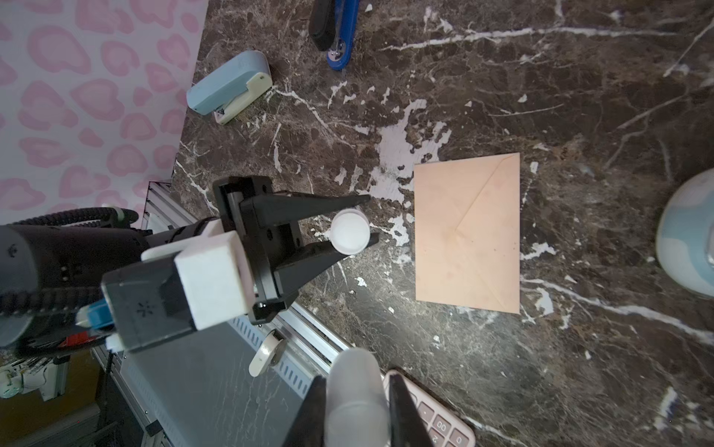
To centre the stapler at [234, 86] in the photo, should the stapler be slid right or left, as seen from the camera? Right.
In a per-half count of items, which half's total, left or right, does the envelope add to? Right.
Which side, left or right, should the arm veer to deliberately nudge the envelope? Right.
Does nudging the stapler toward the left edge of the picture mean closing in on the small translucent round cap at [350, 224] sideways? No.
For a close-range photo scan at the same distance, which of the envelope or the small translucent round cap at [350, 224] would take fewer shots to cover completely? The small translucent round cap.
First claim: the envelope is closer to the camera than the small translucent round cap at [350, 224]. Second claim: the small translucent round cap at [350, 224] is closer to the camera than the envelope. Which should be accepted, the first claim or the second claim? The second claim.
